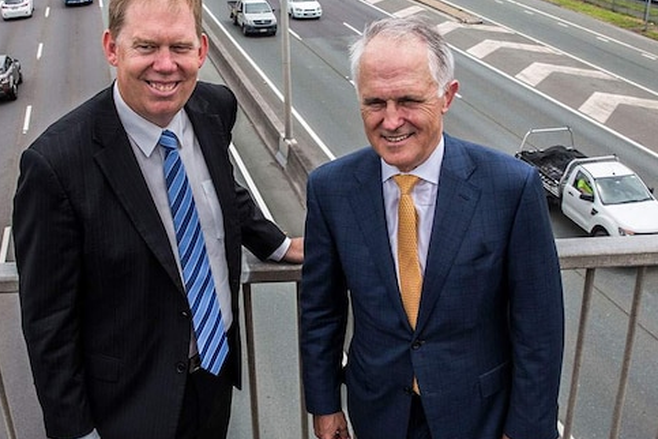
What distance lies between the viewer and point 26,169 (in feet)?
6.72

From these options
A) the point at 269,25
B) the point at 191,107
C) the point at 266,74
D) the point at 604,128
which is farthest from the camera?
the point at 269,25

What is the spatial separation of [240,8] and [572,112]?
54.7 ft

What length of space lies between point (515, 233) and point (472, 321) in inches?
11.2

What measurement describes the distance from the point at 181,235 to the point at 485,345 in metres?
0.96

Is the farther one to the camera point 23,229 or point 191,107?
point 191,107

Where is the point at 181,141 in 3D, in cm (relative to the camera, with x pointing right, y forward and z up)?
(-46, 242, 24)

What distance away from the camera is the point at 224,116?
8.72 ft

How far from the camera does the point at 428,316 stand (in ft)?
7.53

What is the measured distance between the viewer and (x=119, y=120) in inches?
87.8

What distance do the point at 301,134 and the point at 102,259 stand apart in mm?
19743

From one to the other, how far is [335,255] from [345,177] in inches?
9.7

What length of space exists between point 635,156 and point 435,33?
67.1 ft

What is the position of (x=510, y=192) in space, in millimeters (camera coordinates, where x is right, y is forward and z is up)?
(512, 2243, 76)

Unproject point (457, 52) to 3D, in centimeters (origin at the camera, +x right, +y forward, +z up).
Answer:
(518, 3198, 678)

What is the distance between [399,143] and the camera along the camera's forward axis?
2.25m

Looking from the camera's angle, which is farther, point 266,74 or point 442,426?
point 266,74

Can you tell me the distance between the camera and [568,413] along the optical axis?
304 centimetres

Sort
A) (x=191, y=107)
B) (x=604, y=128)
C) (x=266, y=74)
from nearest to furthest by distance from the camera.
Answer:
(x=191, y=107)
(x=604, y=128)
(x=266, y=74)

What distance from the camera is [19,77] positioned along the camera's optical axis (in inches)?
1101

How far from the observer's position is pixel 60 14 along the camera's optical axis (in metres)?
39.7

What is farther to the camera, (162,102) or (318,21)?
(318,21)

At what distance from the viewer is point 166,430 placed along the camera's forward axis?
236cm
